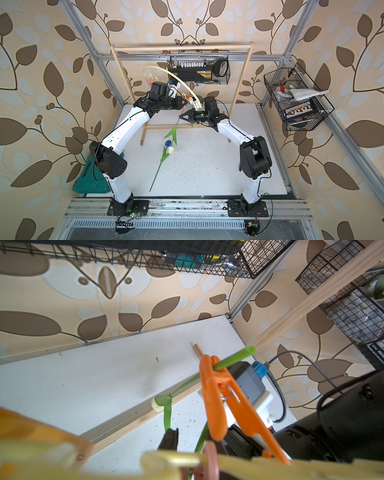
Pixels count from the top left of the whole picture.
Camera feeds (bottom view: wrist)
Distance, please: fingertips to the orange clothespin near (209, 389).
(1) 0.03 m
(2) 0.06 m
(1)

